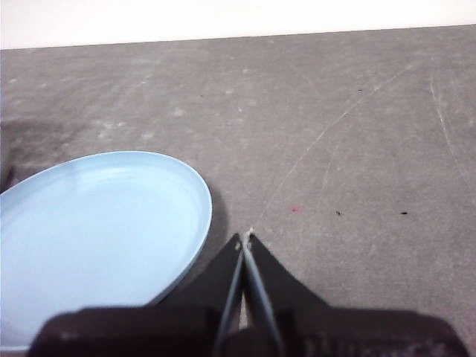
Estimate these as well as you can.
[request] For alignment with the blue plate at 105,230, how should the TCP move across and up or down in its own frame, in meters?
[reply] The gripper should go 0.119 m to the left and 0.074 m down.
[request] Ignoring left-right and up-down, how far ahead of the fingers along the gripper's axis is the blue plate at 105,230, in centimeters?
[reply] That'd be 13.8 cm.
